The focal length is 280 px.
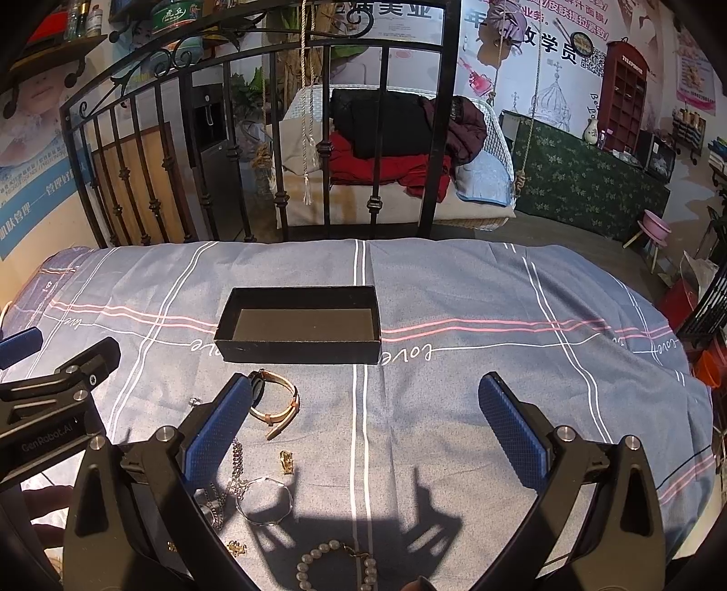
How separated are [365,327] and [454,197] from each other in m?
0.897

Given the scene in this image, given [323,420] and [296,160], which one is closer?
[323,420]

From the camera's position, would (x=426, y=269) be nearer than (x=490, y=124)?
Yes

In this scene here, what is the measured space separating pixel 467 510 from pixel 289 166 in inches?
52.34

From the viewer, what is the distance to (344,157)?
1.078 metres

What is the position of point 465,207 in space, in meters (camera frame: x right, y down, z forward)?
(0.422, -0.357, 1.050)

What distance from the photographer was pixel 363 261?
0.463 meters

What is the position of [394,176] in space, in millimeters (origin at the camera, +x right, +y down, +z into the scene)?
(131, -485, 1077)

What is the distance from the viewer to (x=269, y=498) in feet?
0.657

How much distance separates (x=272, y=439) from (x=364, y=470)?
0.321 ft

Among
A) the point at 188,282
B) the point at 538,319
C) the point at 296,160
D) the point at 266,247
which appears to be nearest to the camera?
the point at 538,319

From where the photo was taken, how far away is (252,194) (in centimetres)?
180.1

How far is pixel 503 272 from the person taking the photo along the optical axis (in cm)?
44.3

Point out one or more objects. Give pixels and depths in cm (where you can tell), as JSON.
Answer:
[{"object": "thin bangle", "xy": [266, 500]}, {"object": "gold watch", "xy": [273, 400], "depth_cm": 28.6}, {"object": "pearl bracelet", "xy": [336, 562]}, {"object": "empty black tray", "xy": [300, 325], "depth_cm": 36.9}]

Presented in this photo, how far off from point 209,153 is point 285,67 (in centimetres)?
92.6

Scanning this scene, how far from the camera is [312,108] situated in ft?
4.019

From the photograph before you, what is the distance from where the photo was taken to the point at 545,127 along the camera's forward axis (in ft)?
4.521

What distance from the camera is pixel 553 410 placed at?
0.257 metres
